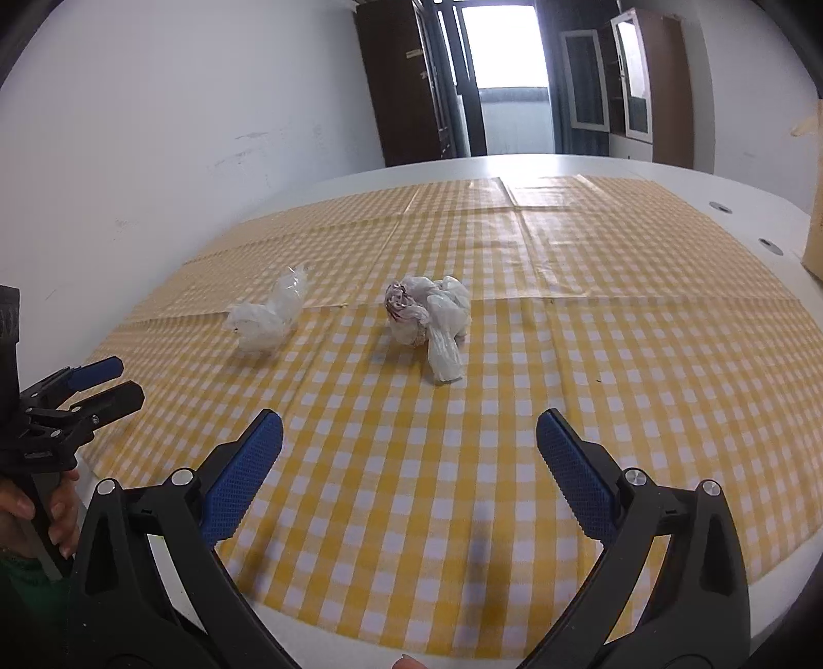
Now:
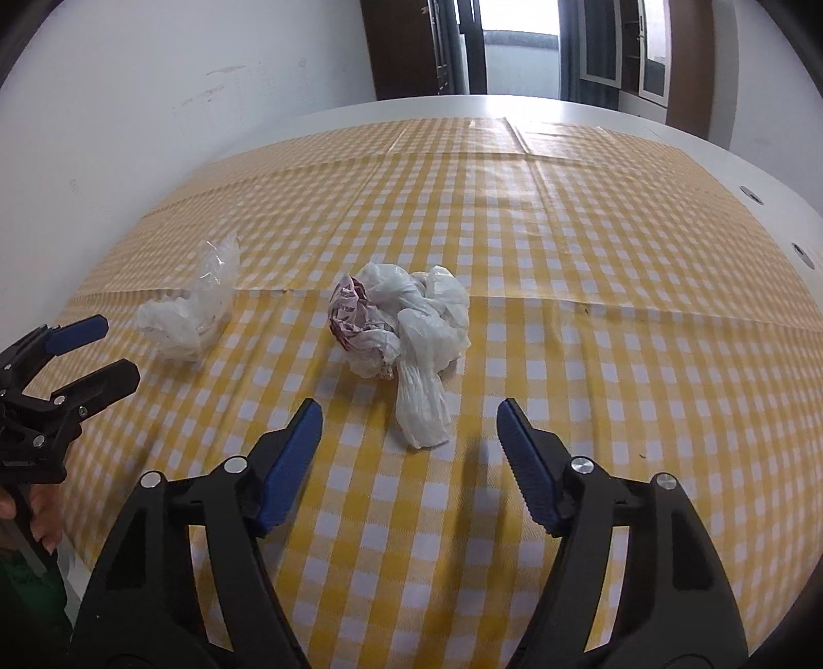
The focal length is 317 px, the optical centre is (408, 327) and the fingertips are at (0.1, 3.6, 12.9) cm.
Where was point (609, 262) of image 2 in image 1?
[572, 273]
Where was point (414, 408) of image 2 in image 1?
[439, 351]
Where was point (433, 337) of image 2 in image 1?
[448, 309]
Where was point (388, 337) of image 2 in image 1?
[422, 310]
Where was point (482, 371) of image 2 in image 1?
[481, 340]
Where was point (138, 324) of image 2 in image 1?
[233, 319]
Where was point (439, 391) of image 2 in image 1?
[453, 346]
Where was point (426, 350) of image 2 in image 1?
[444, 319]
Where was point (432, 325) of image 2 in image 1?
[447, 302]
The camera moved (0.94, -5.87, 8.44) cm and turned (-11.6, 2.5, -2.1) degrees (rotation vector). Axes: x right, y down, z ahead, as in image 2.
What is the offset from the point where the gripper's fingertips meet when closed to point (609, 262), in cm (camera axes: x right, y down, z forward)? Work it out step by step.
In image 1: (572, 273)
Lens distortion: too large to triangulate
Depth ≈ 19.8 cm
Right of the camera ≈ 15.0 cm
Down from the camera ≈ -4.8 cm
Offset = (right, down, depth) − fingertips = (15.0, -4.8, 19.8) − (0.1, 3.6, 12.9) = (14.9, -8.4, 6.9) cm
Is that point where the fingertips would close? no
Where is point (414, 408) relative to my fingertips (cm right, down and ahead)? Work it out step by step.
In image 1: (439, 351)
Lens distortion: small
With the camera's turn undone = (439, 351) rotated by (11.6, -2.5, 2.1) degrees = (425, 287)
Disparity in y = 287 − 408 = -121 px
Pixels from centre = 287 − 327 = -40 px
Depth = (focal length × move down − pixels from centre × move ahead) / disparity = (317 × (-5.87) − (-40) × 8.44) / (-121) = (-1860.79 − (-337.6)) / (-121) = -1523.19 / (-121) = 12.6 cm
Right of the camera = (x − centre x) × depth / focal length = (414 − 408) × 12.6 / 317 = 0.2 cm
Down from the camera = (y − centre y) × depth / focal length = (408 − 327) × 12.6 / 317 = 3.2 cm
Offset = (right, down, depth) − fingertips = (0.2, 3.2, 12.6) − (0.1, 3.6, 12.9) = (0.1, -0.4, -0.3) cm
Is that point where the fingertips would close? yes
